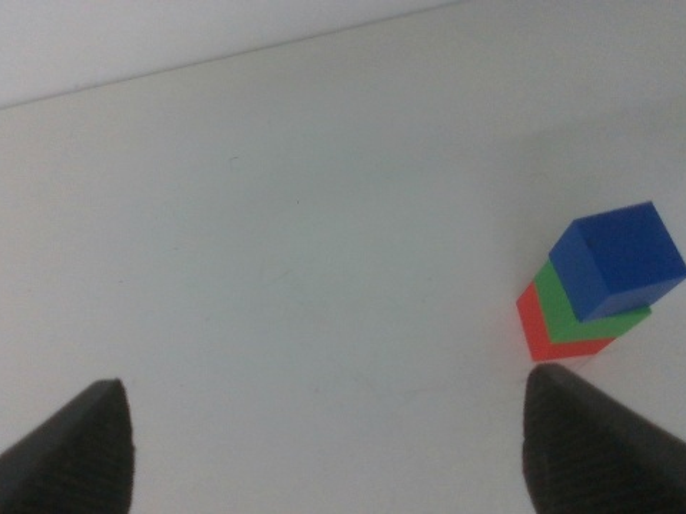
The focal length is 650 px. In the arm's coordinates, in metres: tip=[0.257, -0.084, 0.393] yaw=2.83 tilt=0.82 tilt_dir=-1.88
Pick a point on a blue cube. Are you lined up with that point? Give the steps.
Blue cube: pixel (616, 257)
Where the gripper would land, going straight down: below the picture
Gap right in the picture ~ 0.165 m
Gap up in the picture ~ 0.133 m
Picture right, in the arm's axes = (cos(yaw), sin(yaw)) = (cos(2.83), sin(2.83)) = (-0.952, 0.307)
Picture up, in the arm's axes = (-sin(yaw), cos(yaw)) = (-0.307, -0.952)
Move = gap right * picture right + gap up * picture up = 0.165 * (-0.952, 0.307) + 0.133 * (-0.307, -0.952) = (-0.198, -0.076) m
Target = tip + move = (0.257, -0.084) + (-0.198, -0.076) = (0.059, -0.160) m
Length of the move = sqrt((-0.198)**2 + (-0.076)**2) = 0.212 m
Lined up (within 0.02 m)? 0.212 >= 0.02, so no
